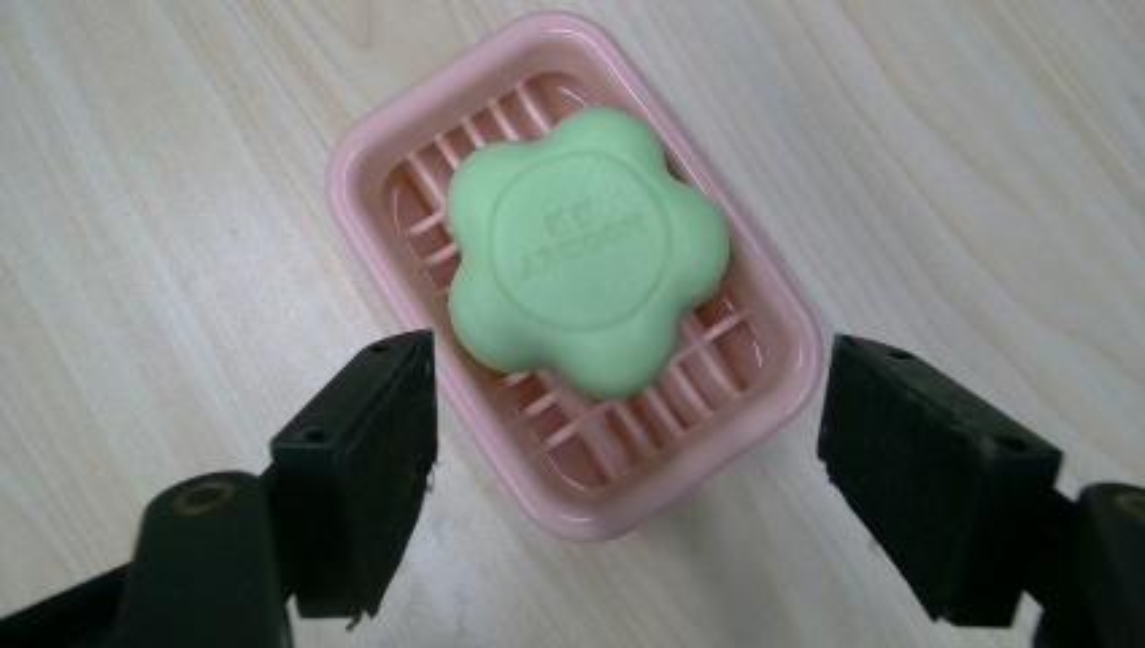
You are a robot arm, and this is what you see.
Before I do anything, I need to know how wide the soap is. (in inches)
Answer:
2.3 inches.
